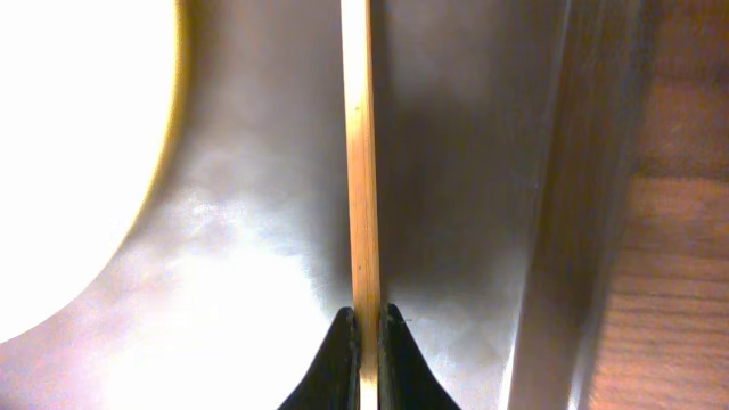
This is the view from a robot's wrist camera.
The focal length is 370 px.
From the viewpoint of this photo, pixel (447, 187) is 10.7 centimetres away.
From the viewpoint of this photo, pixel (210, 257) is 11.6 centimetres away.
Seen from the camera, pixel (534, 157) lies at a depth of 10.4 centimetres.
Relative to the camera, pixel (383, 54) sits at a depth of 10.4 centimetres.
